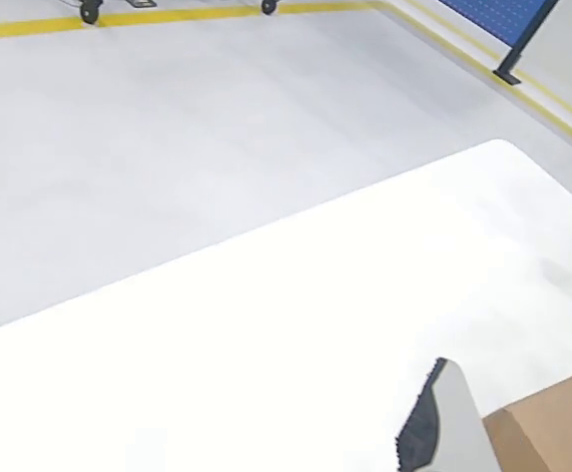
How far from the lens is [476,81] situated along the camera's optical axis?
2923 mm

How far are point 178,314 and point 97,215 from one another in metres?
0.982

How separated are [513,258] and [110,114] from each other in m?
1.324

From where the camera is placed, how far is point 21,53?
160.5cm

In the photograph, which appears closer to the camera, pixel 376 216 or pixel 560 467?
pixel 560 467

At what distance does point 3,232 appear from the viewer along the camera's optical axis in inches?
41.29

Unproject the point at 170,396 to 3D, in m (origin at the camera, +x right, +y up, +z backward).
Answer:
(-0.067, -0.093, -0.269)

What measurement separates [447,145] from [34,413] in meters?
2.188

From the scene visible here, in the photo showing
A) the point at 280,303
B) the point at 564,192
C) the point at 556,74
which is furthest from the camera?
the point at 556,74

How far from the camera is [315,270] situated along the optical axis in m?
0.406

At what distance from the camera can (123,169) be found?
136.7 cm

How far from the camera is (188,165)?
1.490m

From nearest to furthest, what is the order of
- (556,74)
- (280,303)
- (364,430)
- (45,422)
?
(45,422) < (364,430) < (280,303) < (556,74)

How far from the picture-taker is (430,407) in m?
0.106

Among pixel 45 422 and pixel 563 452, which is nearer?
pixel 45 422

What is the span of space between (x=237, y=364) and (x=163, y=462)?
8.6 cm

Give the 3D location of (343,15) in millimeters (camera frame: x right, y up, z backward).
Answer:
(284, 1153, -2909)

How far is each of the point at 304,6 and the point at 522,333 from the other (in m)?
2.668

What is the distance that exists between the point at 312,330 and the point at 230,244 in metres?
0.092

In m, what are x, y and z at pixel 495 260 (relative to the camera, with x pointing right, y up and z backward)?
(0.206, -0.026, -0.527)

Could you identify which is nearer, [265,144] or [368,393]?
[368,393]

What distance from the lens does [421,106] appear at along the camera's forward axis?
95.18 inches

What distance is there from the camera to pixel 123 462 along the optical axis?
22.9 cm
